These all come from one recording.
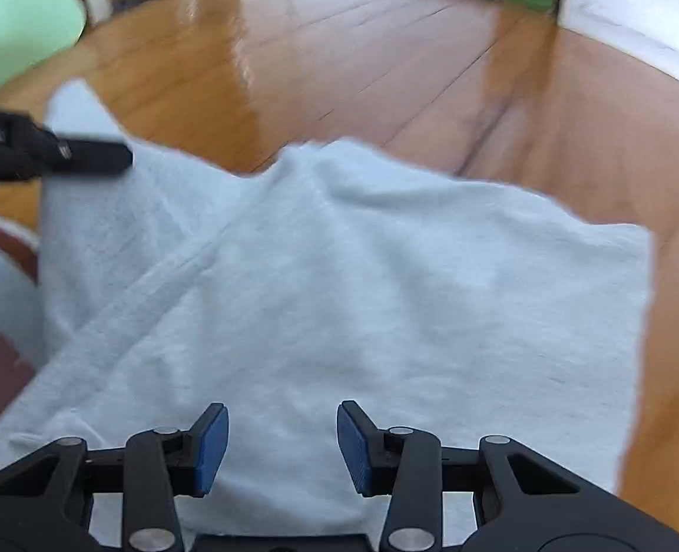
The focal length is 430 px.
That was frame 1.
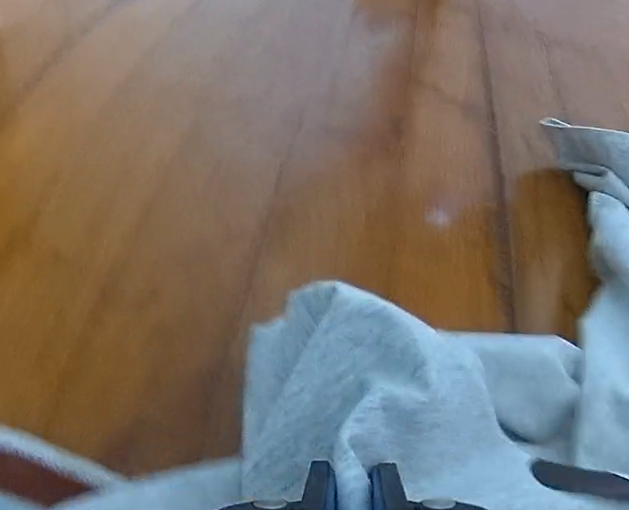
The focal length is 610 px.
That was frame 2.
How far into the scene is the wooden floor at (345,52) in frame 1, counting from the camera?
That's 56.0 cm.
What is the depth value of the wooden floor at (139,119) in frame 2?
Depth: 37.9 cm.
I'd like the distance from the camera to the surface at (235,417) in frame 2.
That's 24.5 cm.
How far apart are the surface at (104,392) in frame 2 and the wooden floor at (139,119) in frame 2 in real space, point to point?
Roughly 20.1 cm.
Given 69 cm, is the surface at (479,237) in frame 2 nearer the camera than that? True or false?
true
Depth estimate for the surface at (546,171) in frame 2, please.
40.3 cm or so.
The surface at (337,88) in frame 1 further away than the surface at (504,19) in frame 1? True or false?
false
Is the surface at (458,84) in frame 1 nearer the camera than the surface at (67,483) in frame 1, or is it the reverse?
The surface at (67,483) in frame 1 is in front.
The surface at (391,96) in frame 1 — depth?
46.9 cm or so.
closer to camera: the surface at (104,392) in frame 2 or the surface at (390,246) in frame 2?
That would be the surface at (104,392) in frame 2.
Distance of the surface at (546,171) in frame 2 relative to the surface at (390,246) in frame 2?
Around 15.3 cm.
